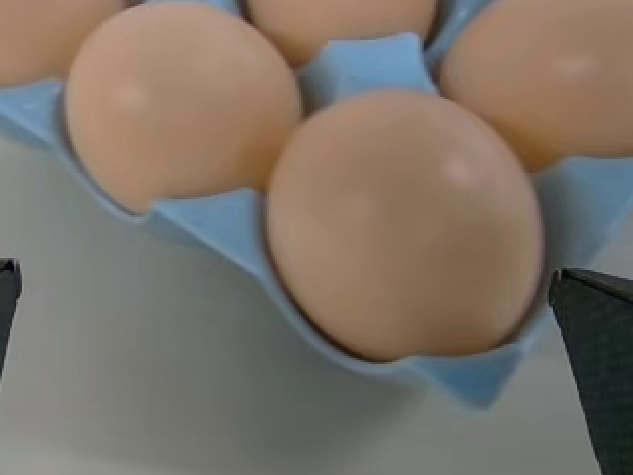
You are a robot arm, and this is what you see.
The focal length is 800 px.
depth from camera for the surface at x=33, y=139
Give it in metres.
It's about 0.140 metres away.

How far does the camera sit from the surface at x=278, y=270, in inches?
Estimated at 4.7 inches.

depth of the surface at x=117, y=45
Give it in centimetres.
Approximately 12.9 centimetres.

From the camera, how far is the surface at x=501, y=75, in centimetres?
Somewhere near 13.6 centimetres.

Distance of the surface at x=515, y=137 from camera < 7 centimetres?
Nope

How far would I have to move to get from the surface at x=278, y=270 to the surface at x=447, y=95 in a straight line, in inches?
My estimate is 2.0 inches.

